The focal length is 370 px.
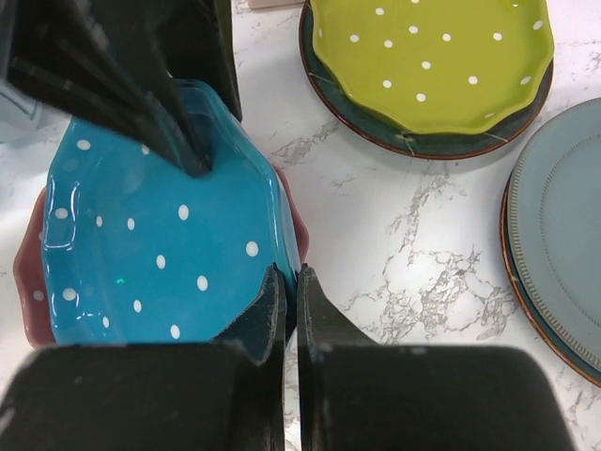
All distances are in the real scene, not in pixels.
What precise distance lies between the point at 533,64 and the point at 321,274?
239mm

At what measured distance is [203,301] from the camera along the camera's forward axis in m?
0.18

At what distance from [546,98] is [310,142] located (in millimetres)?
193

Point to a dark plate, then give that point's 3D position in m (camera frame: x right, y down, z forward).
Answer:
(376, 132), at (0.059, -0.072, 0.280)

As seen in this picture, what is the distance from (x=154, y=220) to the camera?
0.20 meters

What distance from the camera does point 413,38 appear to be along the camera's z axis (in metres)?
0.30

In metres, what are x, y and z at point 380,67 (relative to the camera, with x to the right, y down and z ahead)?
(0.066, -0.128, 0.294)

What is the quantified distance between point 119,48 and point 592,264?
319mm

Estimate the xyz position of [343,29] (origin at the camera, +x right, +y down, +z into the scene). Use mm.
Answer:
(36, -161, 299)

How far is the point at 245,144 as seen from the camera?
0.15 m

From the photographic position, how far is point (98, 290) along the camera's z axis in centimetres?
21.5

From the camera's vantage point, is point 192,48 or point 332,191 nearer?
point 192,48

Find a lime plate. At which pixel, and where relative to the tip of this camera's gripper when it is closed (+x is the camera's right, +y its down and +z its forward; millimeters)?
(432, 56), offset (111, -159, 149)

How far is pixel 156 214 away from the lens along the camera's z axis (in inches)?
7.65

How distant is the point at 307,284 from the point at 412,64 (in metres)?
0.25

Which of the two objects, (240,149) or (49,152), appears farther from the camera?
(49,152)

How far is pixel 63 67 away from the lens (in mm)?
127

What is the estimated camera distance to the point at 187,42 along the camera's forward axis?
0.497 ft

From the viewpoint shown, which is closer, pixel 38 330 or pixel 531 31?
pixel 38 330
